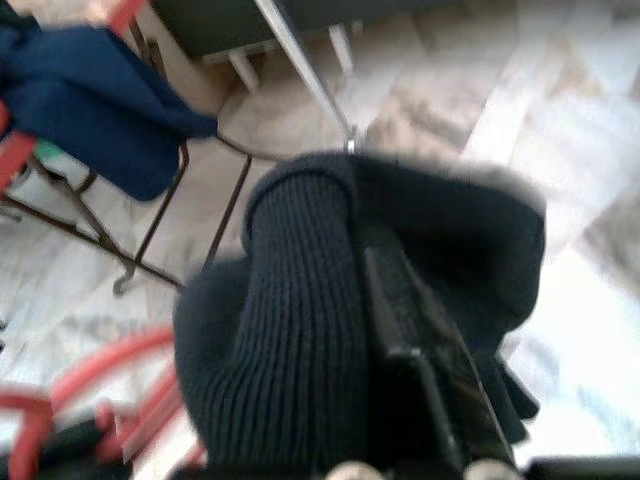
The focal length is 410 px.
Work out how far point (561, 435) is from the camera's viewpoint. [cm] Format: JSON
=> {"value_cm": 65.7}
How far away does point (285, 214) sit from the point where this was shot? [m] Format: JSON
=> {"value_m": 0.069}
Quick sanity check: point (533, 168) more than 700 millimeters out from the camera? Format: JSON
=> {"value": true}
